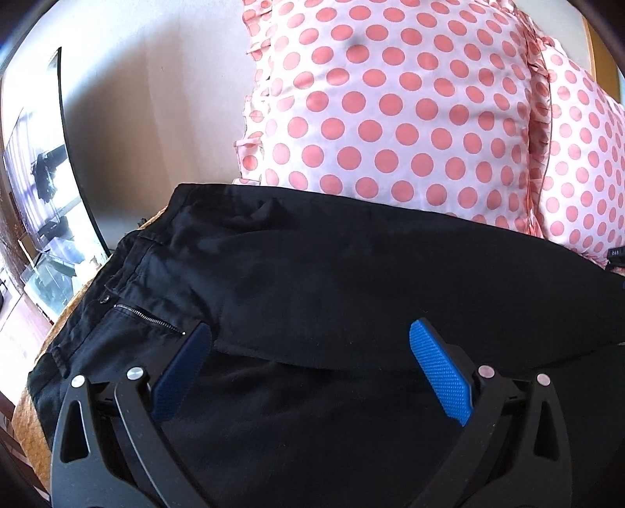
Determine whether the spot at pixel (353, 436) is located at a distance greater than 0.06m from the camera. (Y/N)
Y
At what distance from the camera does the spot at pixel (351, 114) appear? Answer in meters.
approx. 0.248m
Is the spot at pixel (427, 385) more distant from the camera than 0.1m? (Y/N)
Y
Work out how far the spot at pixel (453, 92) is from the camera's viewpoint. Answer in meters.
approx. 0.205m
